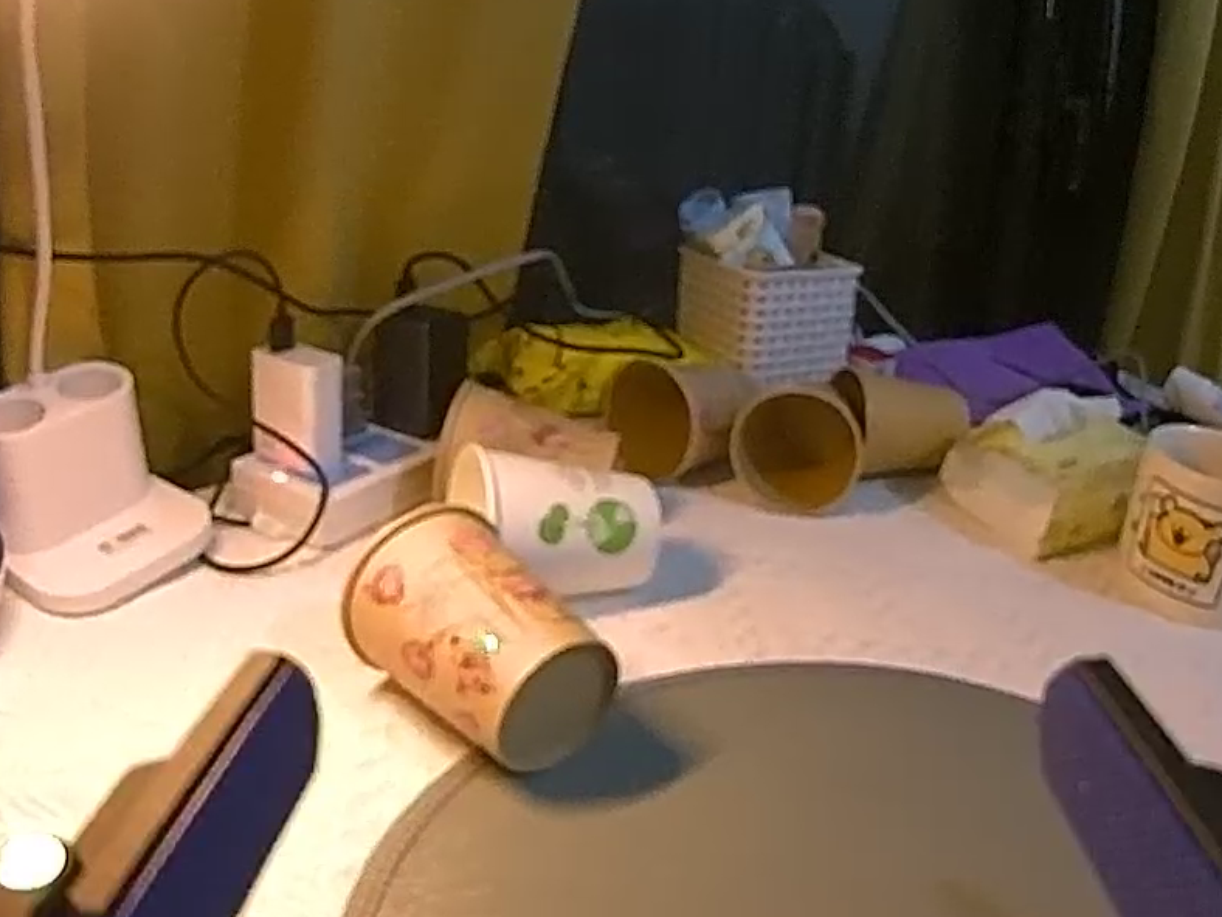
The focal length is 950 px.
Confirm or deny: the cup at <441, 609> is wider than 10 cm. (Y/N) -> N
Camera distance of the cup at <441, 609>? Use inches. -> 12 in
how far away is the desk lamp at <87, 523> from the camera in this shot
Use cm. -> 38 cm
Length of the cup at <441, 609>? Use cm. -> 10 cm
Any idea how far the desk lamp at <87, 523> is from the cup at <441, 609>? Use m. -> 0.21 m
